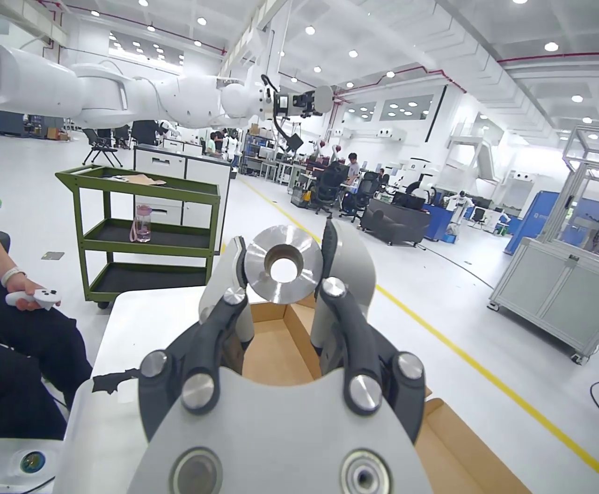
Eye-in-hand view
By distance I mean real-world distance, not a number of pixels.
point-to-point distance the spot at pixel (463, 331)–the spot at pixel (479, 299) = 90 centimeters
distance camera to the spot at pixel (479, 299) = 235 centimeters
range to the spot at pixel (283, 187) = 587 centimeters
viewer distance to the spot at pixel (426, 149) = 509 centimeters
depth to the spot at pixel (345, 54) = 480 centimeters
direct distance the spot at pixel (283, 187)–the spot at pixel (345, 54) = 331 centimeters
